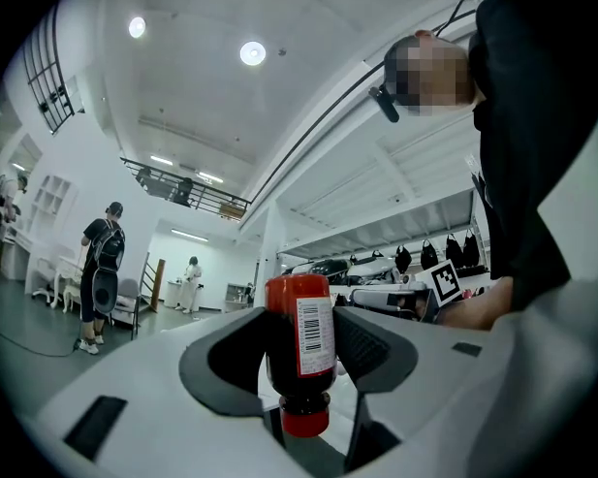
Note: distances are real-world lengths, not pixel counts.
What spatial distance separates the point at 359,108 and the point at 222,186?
7273 millimetres

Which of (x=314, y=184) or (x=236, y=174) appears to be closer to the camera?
(x=314, y=184)

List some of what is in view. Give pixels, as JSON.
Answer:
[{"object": "small red barcode-labelled bottle", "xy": [299, 342]}]

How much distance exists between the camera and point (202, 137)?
4250 mm

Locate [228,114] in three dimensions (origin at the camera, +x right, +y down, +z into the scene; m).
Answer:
(-2.280, -3.968, 3.562)

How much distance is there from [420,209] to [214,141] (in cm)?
650.1

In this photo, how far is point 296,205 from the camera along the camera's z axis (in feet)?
8.834

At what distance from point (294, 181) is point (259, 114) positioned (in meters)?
3.806

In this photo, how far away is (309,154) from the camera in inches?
62.98

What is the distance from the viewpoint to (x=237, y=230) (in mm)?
4300

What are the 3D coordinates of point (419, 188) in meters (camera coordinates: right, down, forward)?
(1.850, -0.773, 1.805)

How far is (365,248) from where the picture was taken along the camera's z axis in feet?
4.761

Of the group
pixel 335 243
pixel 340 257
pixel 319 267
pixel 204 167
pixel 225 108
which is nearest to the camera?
pixel 319 267

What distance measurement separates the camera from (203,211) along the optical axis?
368.7 centimetres

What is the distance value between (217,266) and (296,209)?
370.2 centimetres

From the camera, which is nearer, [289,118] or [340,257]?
[340,257]

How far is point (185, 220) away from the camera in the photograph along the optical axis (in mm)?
3704

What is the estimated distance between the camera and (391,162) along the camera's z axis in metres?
1.327
